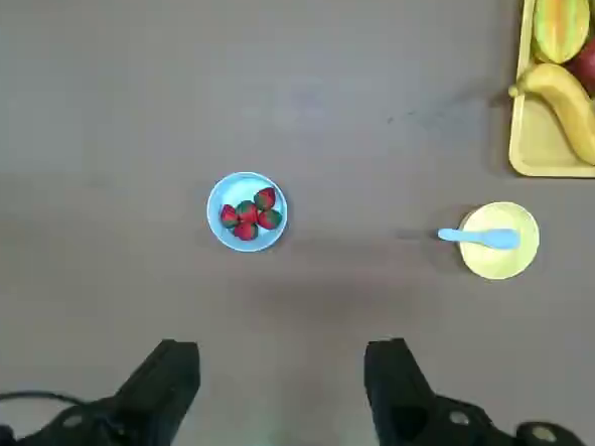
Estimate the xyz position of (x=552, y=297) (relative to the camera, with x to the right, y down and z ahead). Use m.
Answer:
(0.426, 0.125, 0.632)

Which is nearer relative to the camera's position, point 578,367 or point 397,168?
point 397,168

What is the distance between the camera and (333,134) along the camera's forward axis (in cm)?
60.2

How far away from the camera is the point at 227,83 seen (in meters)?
0.595

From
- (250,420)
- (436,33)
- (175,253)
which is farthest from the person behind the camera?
(250,420)

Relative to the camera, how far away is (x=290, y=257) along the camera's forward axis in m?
0.638

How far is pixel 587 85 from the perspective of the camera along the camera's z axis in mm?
531

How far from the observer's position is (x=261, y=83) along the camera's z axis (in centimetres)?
59.3

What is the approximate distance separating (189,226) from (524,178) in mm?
538

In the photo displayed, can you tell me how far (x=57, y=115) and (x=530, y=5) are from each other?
71.6 cm

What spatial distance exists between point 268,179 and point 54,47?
38.3 cm

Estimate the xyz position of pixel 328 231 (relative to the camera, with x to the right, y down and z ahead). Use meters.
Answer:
(0.051, 0.013, 0.628)

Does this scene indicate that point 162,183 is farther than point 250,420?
No

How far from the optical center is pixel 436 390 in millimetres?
671

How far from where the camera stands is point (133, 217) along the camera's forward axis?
25.09 inches

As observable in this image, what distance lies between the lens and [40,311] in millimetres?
674

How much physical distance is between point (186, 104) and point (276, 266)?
0.290 meters
